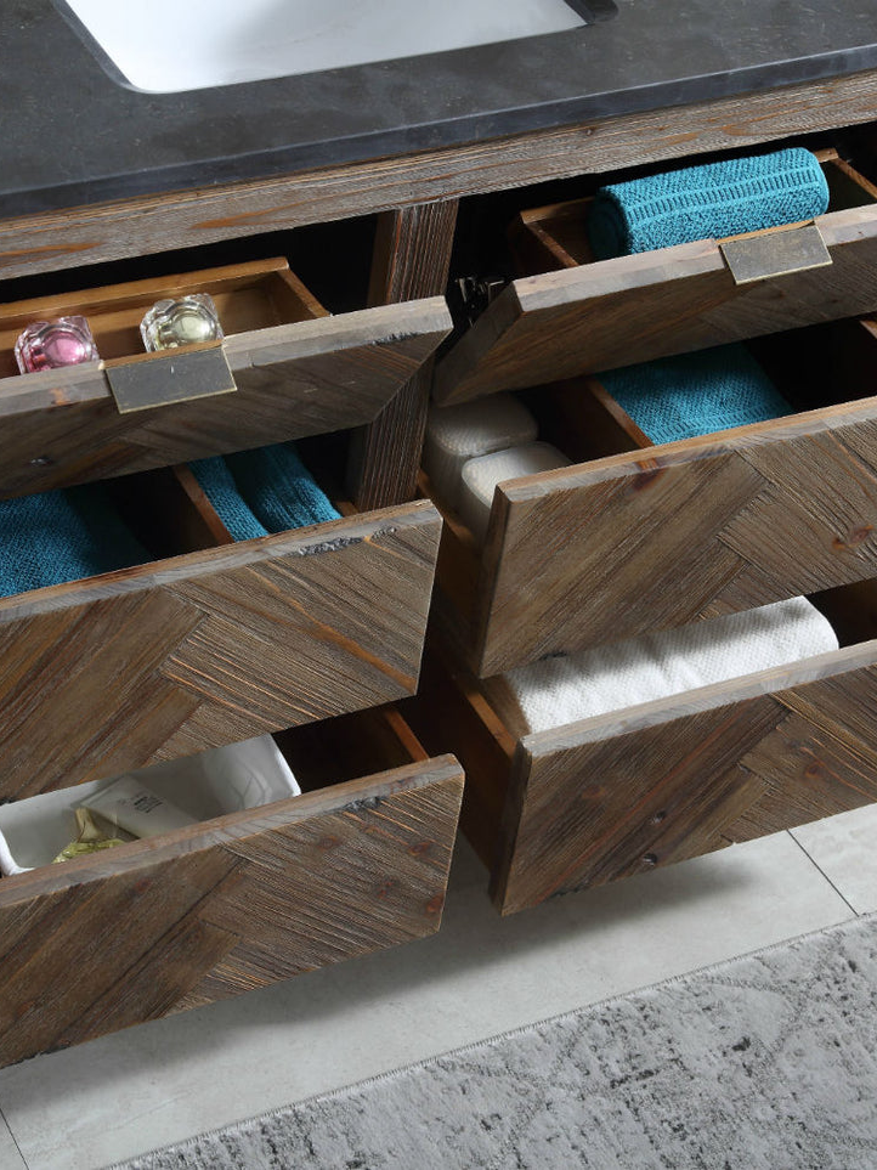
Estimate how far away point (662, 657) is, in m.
1.587
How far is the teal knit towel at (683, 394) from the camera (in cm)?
159.8
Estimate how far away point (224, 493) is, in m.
1.412
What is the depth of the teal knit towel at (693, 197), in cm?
144.0
